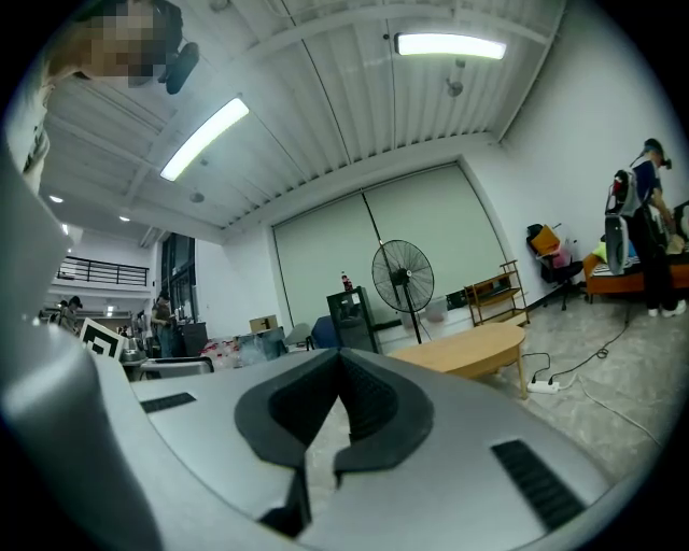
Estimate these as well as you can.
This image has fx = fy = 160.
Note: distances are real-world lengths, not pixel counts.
distance the spot at pixel [355, 311] to the spot at pixel [294, 210] = 1.95 m
closer: the spot at pixel [294, 210] or the spot at pixel [347, 146] = the spot at pixel [347, 146]
depth to the spot at pixel [474, 356] = 0.70 m
depth of the spot at pixel [430, 164] = 2.11 m
